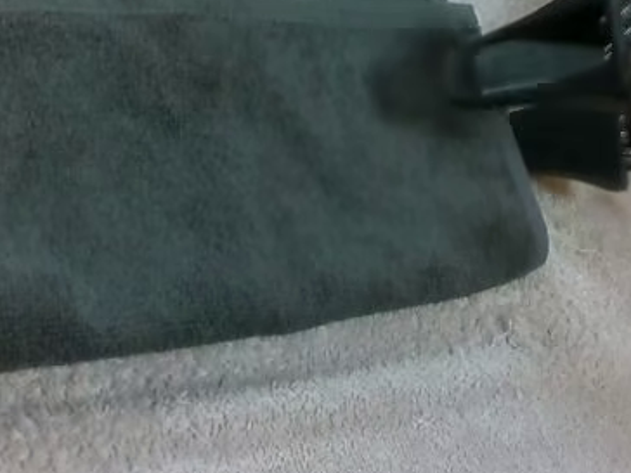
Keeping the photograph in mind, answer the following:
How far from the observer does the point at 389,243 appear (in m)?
0.350

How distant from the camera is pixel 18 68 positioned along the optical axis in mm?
287

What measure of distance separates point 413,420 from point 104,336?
0.374ft

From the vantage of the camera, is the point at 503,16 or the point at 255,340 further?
the point at 503,16

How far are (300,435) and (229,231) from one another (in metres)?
0.066

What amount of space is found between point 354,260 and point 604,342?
0.130 metres

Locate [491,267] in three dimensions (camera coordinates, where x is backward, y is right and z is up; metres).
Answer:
(-0.377, 0.063, -0.011)

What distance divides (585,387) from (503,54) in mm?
139

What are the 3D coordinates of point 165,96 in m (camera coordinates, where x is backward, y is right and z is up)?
(-0.310, -0.043, 0.041)

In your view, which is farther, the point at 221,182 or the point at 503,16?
the point at 503,16

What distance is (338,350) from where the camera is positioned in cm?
33.5

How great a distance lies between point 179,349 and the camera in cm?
30.2

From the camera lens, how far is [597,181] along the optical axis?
37.4 cm

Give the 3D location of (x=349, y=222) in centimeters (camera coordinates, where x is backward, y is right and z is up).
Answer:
(-34.2, 1.1, 0.5)

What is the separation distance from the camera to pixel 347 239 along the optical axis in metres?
0.340

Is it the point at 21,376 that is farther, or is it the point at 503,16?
the point at 503,16

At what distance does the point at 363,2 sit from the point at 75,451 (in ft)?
0.600

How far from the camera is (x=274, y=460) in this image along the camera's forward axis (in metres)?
0.316

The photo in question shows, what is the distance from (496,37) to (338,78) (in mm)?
54

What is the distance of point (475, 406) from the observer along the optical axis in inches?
14.44

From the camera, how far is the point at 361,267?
1.120 feet
